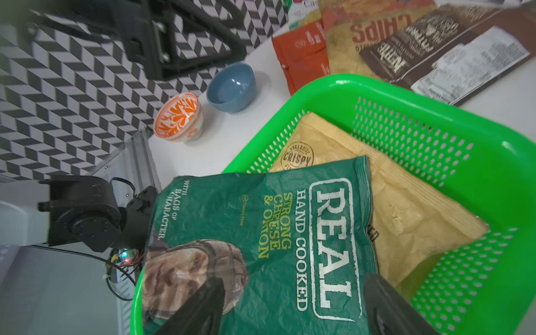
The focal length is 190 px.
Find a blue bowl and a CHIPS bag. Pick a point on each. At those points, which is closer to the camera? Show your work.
Blue bowl: pixel (231, 90), depth: about 45.4 cm
CHIPS bag: pixel (270, 232), depth: about 21.3 cm
Compare the depths: 21.3 < 45.4
Answer: CHIPS bag
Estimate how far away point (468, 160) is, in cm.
18.3
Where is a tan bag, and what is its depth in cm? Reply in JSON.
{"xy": [423, 225], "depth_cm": 16.6}
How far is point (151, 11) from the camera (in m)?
0.144
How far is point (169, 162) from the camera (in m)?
0.431
